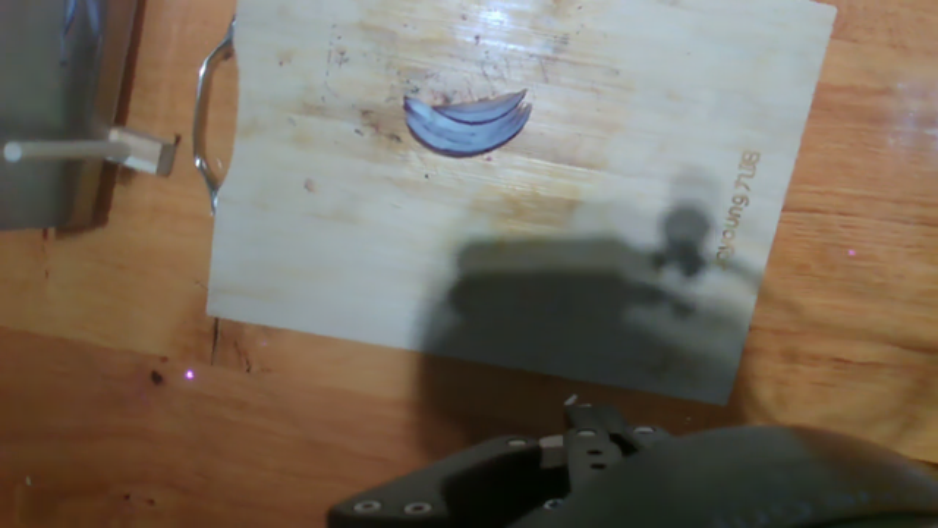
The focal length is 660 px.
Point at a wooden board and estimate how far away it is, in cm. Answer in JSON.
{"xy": [479, 258], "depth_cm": 40.2}
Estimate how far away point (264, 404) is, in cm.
43.9
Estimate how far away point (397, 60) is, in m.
0.380
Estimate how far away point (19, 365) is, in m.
0.441
